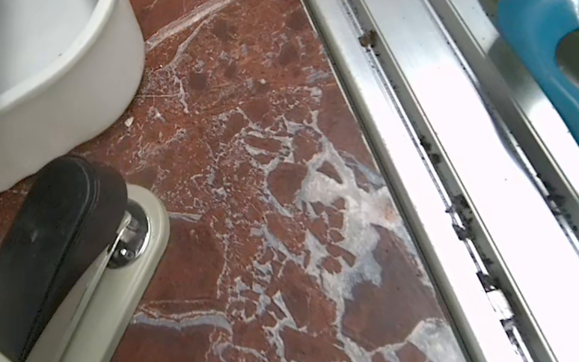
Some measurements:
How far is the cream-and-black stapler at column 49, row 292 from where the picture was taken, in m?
About 0.149 m.
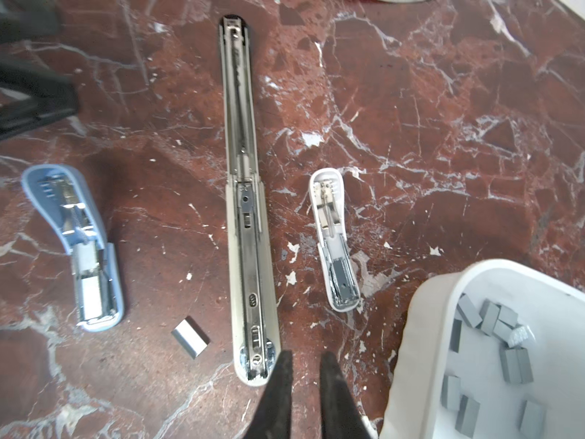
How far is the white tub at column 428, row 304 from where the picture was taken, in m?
About 0.181 m.
